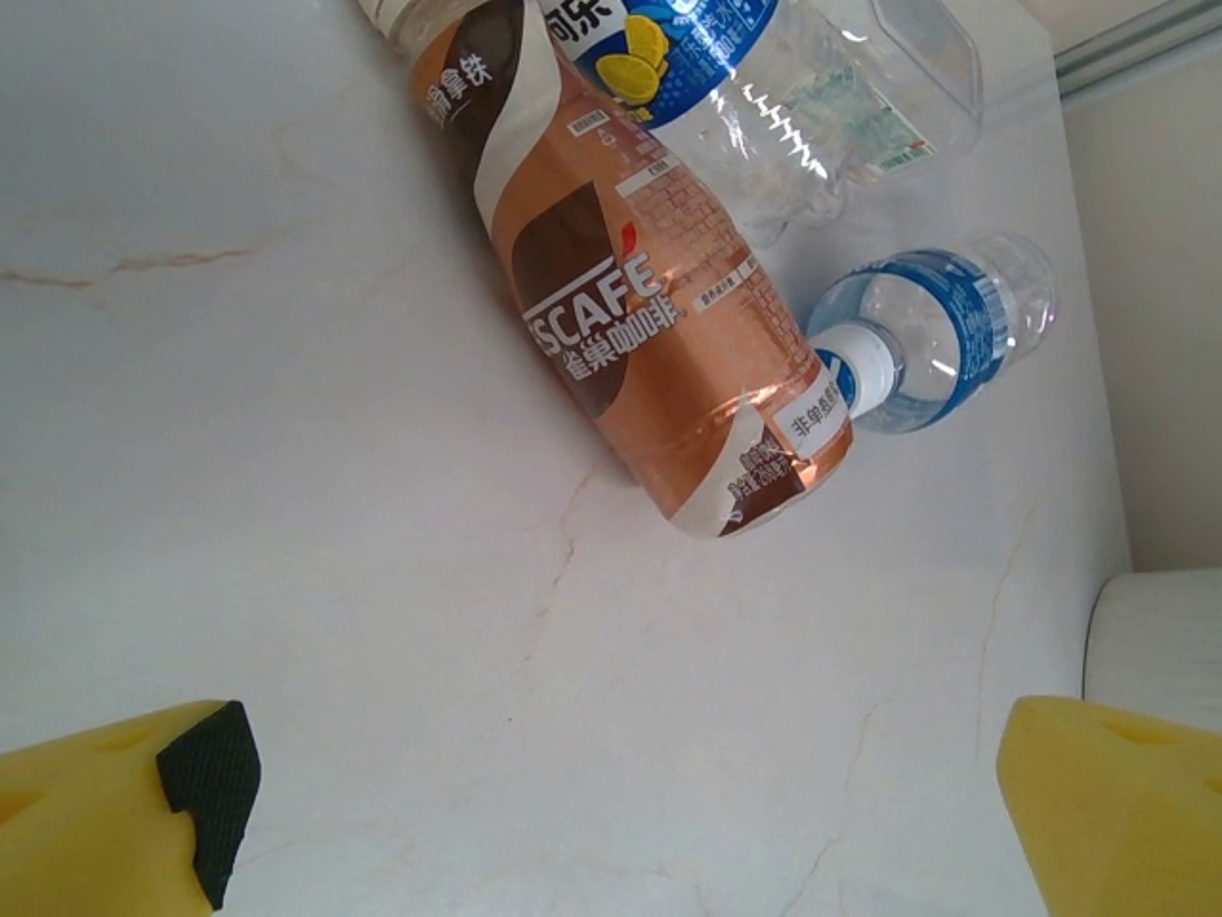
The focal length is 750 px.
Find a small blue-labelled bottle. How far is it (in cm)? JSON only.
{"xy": [938, 337], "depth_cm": 25.8}
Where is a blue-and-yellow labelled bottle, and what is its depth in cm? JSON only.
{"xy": [669, 39], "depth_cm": 19.6}
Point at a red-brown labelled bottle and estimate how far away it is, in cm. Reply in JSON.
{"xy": [650, 325], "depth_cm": 17.3}
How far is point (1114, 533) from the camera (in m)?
0.549
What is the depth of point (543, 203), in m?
0.173
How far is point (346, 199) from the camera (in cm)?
17.8
